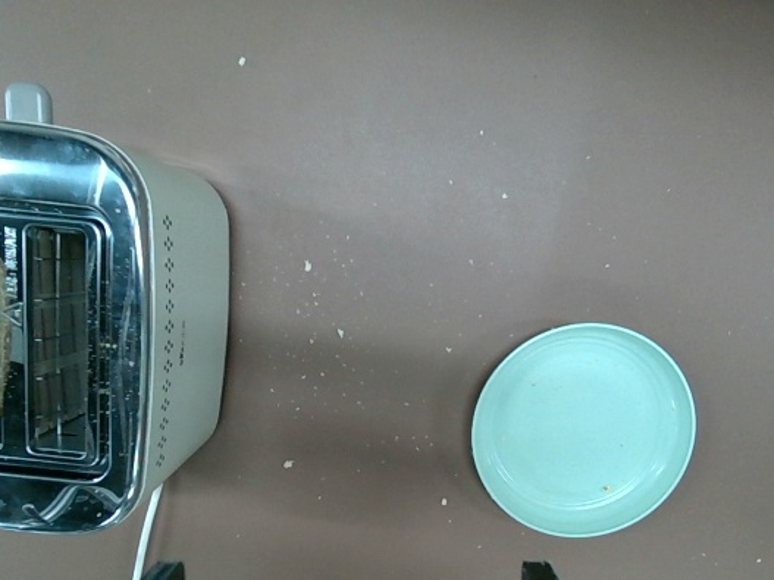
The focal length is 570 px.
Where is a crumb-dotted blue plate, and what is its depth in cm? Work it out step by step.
Location: (583, 432)
Edges: (504, 509), (663, 351)
Size in pixels = sqrt((663 - 504)^2 + (509 - 351)^2) = 224 px
Real size: about 20.0 cm
Distance = focal length * real size / size in pixels = 570 * 20.0 / 224 = 50.9 cm
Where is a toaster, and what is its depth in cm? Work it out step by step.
Location: (110, 235)
Edges: (73, 129), (73, 532)
Size in pixels = 532 - 129 = 403 px
Real size: about 24.3 cm
Distance = focal length * real size / size in pixels = 570 * 24.3 / 403 = 34.4 cm
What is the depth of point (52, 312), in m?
0.34
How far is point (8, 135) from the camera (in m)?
0.31
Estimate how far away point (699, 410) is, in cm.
52.3
